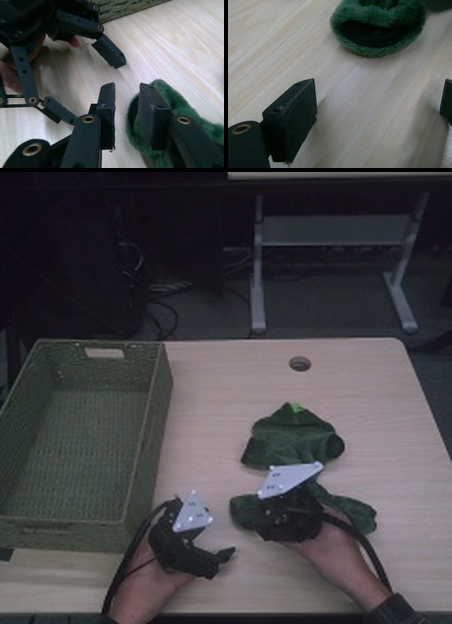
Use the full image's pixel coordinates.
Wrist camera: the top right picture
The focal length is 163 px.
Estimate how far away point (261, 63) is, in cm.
12.0
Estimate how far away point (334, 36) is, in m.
0.133
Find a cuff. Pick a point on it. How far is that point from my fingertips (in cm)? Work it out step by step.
Where the fingertips would meet: pixel (378, 89), depth ≈ 11.4 cm
Cuff: pixel (378, 20), depth ≈ 10.8 cm
Forward = object depth − fingertip depth = 10.8 − 11.4 = -0.6 cm
Right of the fingertips ≈ 0.0 cm
Down from the fingertips ≈ -4.6 cm
Total distance = √(forward² + right² + down²) = √((-0.6)² + 0.0² + (-4.6)²) = 4.6 cm
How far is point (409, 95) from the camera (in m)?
0.109
